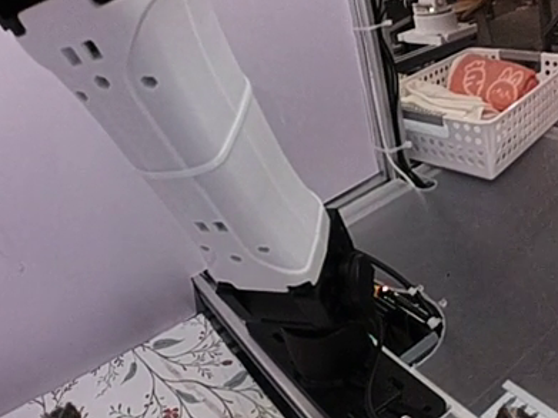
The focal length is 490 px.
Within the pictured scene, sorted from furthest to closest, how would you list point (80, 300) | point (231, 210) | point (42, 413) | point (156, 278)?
point (156, 278), point (80, 300), point (42, 413), point (231, 210)

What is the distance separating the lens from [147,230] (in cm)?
49.8

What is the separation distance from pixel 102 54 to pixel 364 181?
498 millimetres

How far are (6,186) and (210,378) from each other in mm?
258

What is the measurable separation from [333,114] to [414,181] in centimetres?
13.6

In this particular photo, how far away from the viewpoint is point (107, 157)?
452mm

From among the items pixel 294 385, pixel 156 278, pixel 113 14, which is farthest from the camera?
pixel 156 278

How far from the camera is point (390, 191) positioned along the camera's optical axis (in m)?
0.591

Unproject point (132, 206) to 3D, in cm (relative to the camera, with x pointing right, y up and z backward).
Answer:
(-14.9, 0.2, -48.0)

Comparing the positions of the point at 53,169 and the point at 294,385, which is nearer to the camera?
the point at 294,385

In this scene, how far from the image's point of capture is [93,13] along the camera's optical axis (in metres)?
0.137

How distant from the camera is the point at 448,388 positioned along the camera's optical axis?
33.2 cm

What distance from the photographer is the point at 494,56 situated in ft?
2.405

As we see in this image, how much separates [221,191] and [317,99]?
366mm

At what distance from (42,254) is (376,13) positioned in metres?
0.442

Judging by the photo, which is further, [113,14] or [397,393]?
[397,393]

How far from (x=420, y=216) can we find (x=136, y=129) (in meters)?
0.417

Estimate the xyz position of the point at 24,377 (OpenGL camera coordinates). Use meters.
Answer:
(-0.278, -0.186, -0.463)

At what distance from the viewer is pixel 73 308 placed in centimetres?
47.7

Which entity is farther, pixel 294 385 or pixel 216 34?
pixel 294 385

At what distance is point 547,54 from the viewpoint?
2.147 ft

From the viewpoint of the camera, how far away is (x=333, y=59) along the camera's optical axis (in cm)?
53.4

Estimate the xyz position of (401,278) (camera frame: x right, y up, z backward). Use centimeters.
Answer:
(11.3, -6.5, -43.6)
